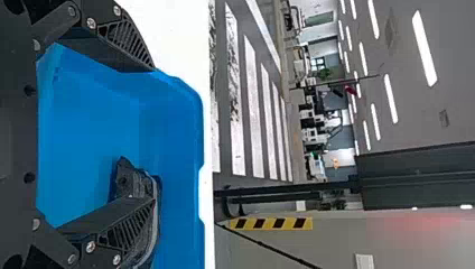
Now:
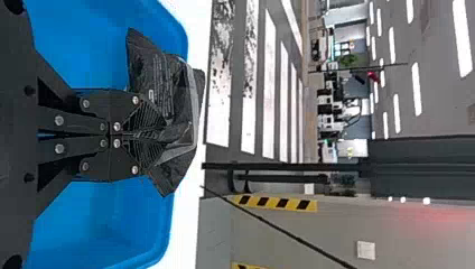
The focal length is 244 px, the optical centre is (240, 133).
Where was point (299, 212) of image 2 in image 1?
[295, 230]
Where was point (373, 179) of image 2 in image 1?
[364, 193]
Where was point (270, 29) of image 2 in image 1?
[249, 52]
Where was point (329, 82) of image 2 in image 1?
[310, 97]
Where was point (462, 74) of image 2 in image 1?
[430, 83]
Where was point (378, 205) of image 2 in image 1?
[371, 216]
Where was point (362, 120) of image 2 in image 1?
[344, 130]
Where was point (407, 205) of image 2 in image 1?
[399, 214]
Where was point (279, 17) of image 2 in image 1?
[257, 40]
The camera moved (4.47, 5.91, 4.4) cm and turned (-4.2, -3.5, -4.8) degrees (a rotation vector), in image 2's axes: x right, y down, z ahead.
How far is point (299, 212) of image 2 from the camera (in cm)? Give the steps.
Same point in image 1: (295, 230)
Lens distortion: small
Without the rotation = (295, 230) rotated by (4.2, 3.5, 4.8) degrees = (302, 216)
Disparity in y = 216 - 212 = 4 px, too small to triangulate
Estimated depth ≈ 217.4 cm
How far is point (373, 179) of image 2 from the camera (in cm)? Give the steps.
Same point in image 1: (364, 193)
Lens distortion: small
Without the rotation = (364, 193) rotated by (4.2, 3.5, 4.8) degrees = (376, 187)
Disparity in y = 187 - 179 = 8 px, too small to triangulate
Estimated depth ≈ 140.2 cm
